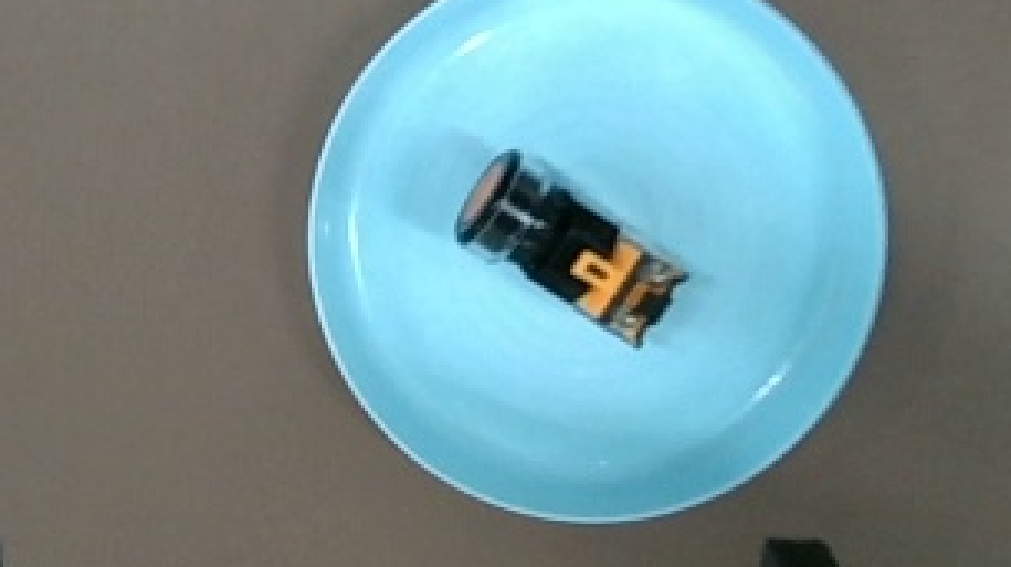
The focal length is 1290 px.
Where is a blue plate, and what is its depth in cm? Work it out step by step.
Position in the image: (638, 74)
Edges: (394, 440), (799, 35)
Size in pixels = √((799 - 394)² + (440 - 35)²) = 573 px
True size ≈ 18.7 cm
Depth = focal length × true size / size in pixels = 1290 × 18.7 / 573 = 42.1 cm
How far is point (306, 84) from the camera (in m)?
0.433
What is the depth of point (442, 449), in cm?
42.7
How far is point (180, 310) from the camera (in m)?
0.439
